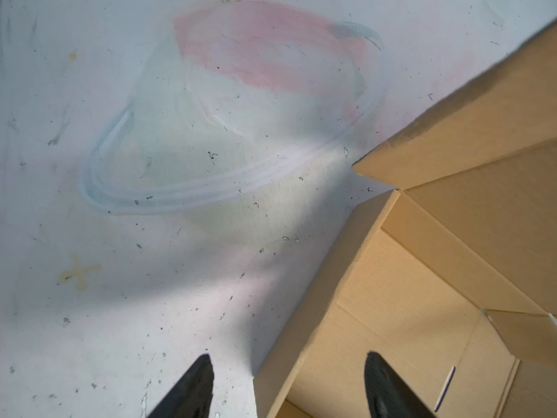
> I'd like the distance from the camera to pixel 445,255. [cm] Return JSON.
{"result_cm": 17}
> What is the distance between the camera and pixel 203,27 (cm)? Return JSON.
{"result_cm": 21}
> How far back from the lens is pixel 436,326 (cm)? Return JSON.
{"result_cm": 19}
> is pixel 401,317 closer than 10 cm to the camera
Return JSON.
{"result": false}
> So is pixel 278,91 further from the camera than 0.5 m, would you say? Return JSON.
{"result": false}
